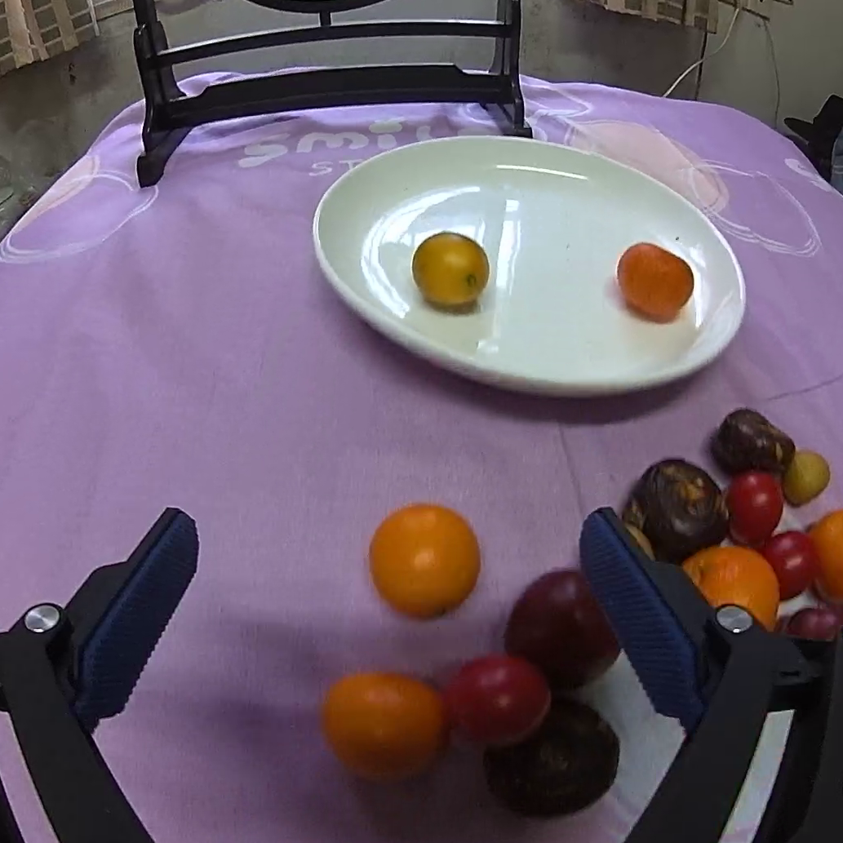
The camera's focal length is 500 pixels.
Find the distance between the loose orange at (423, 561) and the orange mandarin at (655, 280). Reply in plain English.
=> Approximately 18.5 centimeters.
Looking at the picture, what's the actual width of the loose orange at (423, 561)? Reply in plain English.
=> I'd say 3.6 centimeters.
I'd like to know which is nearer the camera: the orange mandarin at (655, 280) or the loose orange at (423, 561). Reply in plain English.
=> It's the loose orange.
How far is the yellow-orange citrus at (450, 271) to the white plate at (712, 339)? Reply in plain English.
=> About 13.5 centimeters.
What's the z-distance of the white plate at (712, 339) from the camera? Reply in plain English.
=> 20.7 centimeters or so.
